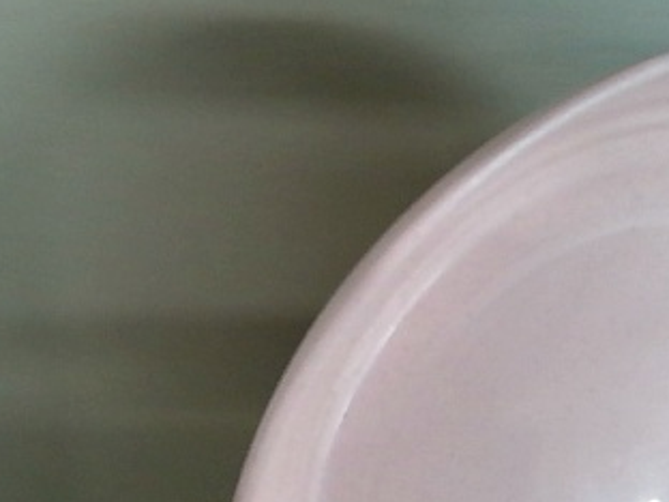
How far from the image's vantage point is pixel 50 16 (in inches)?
8.79

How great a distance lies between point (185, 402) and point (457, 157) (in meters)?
0.116

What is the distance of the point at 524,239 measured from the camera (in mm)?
168

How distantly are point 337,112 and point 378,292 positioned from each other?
113 millimetres

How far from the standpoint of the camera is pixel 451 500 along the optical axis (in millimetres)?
187

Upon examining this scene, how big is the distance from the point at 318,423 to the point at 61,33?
13.3 centimetres

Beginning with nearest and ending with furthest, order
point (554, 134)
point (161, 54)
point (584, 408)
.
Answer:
point (554, 134) → point (584, 408) → point (161, 54)

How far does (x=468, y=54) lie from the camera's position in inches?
9.97

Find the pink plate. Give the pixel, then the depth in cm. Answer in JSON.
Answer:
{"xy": [642, 412], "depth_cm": 19.7}

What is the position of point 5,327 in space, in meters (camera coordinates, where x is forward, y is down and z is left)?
(0.245, 0.023, 0.100)

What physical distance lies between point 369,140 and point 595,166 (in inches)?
3.95

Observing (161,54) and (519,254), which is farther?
(161,54)

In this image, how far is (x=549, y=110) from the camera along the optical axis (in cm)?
13.5

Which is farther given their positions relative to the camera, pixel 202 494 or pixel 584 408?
pixel 202 494

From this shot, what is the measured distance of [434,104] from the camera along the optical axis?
0.839ft

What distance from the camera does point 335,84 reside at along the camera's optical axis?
247mm

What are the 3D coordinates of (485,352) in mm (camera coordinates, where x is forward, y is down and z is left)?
(177, 22, -32)

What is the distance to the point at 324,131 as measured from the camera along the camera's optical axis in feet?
0.823
